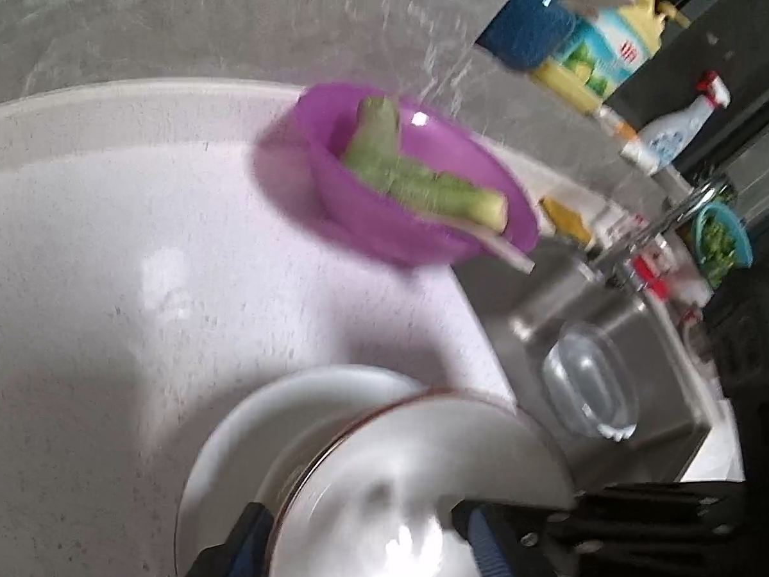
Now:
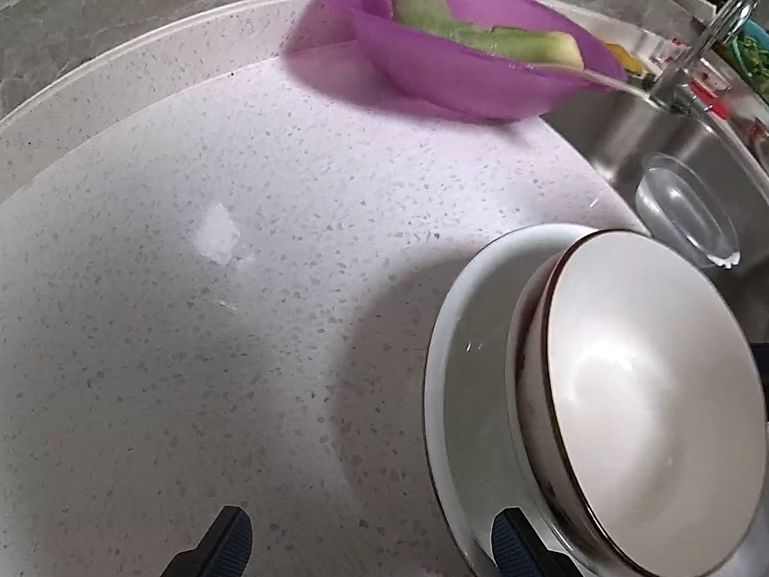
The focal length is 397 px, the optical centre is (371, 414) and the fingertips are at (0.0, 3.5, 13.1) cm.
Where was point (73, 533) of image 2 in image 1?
out of view
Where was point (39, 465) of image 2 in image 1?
out of view
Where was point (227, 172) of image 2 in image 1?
[156, 236]
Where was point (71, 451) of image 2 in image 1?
out of view
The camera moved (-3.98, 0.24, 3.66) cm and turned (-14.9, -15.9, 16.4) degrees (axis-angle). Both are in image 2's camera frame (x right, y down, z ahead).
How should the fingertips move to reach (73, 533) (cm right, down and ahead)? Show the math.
Match in image 1: out of view, so can't triangulate
Depth ≈ 15.6 cm
Right of the camera ≈ -15.5 cm
Down from the camera ≈ 6.2 cm
From the fingertips = (right, down, depth) - fingertips = (-15.5, 6.2, 15.6) - (0.0, 3.5, 13.1) = (-15.5, 2.7, 2.5) cm
Would closing now pinch that exact spot? no
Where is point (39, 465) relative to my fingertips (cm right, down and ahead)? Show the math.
Match in image 1: out of view, so can't triangulate
Depth ≈ 15.9 cm
Right of the camera ≈ -18.2 cm
Down from the camera ≈ 2.8 cm
From the fingertips = (right, down, depth) - fingertips = (-18.2, 2.8, 15.9) - (0.0, 3.5, 13.1) = (-18.2, -0.7, 2.8) cm
Would closing now pinch that exact spot? no
